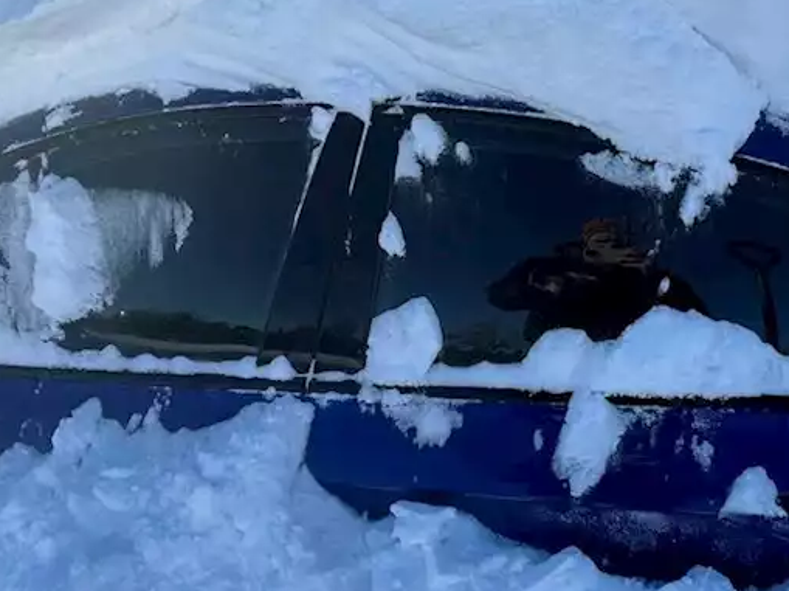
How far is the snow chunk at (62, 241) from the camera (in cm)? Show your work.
Edges: (53, 174), (66, 324)
True size ≈ 34.0 cm
Size in pixels = √((66 − 53)² + (324 − 174)²) = 151 px
Focal length ≈ 1020 px
Depth = focal length × true size ÷ size in pixels = 1020 × 34.0 ÷ 151 = 229.7 cm
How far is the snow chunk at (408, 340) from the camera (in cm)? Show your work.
Edges: (411, 298), (411, 382)
True size ≈ 17.4 cm
Size in pixels = 382 − 298 = 84 px
Depth = focal length × true size ÷ size in pixels = 1020 × 17.4 ÷ 84 = 211.3 cm
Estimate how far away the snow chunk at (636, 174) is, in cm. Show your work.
Edges: (580, 156), (674, 188)
True size ≈ 19.9 cm
Size in pixels = √((674 − 580)² + (188 − 156)²) = 99 px
Depth = focal length × true size ÷ size in pixels = 1020 × 19.9 ÷ 99 = 205.0 cm
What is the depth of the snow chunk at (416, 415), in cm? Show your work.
Edges: (357, 398), (460, 424)
True size ≈ 22.0 cm
Size in pixels = √((460 − 357)² + (424 − 398)²) = 106 px
Depth = focal length × true size ÷ size in pixels = 1020 × 22.0 ÷ 106 = 211.7 cm
